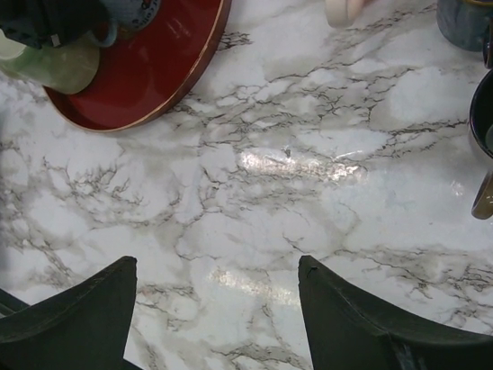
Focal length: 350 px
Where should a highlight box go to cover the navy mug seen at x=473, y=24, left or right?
right
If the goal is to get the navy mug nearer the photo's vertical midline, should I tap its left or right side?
right
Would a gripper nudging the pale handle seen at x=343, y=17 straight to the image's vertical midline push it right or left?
left
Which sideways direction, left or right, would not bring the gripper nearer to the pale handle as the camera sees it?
left
